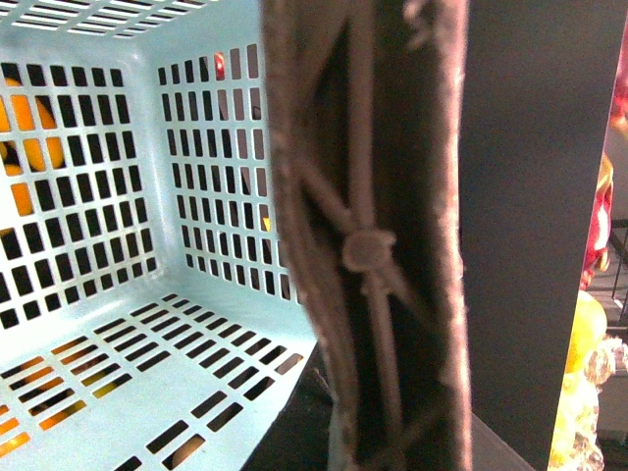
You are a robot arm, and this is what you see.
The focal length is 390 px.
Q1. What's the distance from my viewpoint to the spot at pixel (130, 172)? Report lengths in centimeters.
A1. 32 centimeters

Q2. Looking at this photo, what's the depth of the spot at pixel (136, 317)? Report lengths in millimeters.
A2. 318 millimeters

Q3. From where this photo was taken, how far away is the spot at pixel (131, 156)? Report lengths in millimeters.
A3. 315 millimeters

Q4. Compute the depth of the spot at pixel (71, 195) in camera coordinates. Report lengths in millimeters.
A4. 290 millimeters

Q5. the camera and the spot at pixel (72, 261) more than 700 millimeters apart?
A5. no

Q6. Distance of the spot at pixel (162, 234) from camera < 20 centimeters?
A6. no

